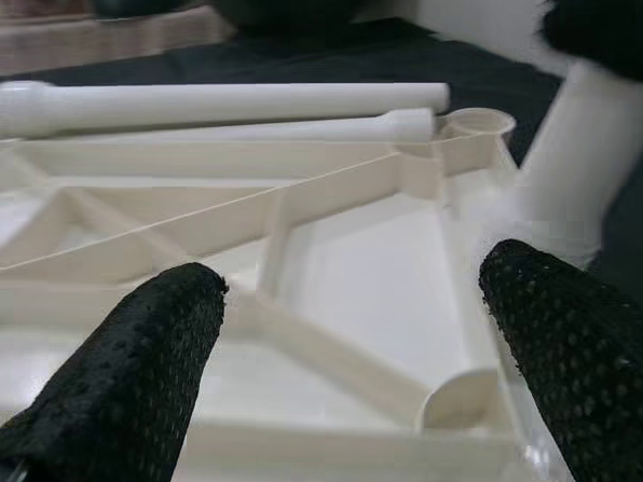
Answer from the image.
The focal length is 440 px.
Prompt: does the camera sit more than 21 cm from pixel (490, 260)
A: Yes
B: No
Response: B

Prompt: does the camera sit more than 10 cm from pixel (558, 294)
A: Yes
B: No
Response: B

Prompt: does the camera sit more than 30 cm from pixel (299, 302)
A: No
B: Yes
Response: A

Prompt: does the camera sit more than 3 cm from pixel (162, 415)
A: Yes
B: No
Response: A

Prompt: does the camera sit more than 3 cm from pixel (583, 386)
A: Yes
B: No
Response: A

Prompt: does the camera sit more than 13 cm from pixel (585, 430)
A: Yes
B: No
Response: B

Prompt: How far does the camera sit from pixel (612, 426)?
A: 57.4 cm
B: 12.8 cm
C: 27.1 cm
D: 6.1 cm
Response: D

